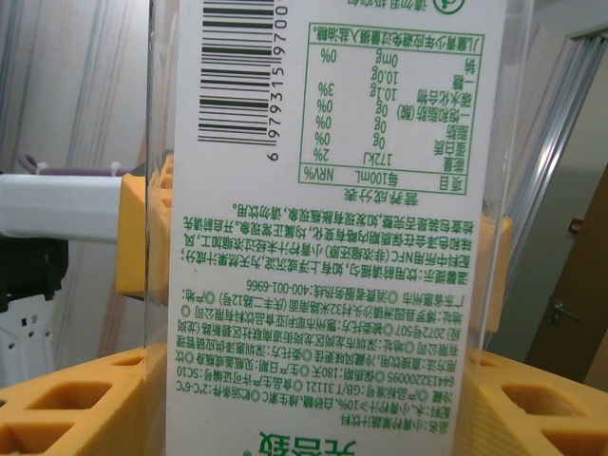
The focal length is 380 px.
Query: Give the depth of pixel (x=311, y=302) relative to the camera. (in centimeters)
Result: 6.2 centimeters
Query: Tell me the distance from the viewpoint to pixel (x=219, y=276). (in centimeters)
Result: 6.2 centimeters
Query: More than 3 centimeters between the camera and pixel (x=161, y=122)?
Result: Yes
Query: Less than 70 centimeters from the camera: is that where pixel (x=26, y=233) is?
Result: Yes
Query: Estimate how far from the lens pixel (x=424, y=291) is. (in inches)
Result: 2.4 inches
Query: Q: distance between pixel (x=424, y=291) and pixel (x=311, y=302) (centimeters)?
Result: 1.9 centimeters
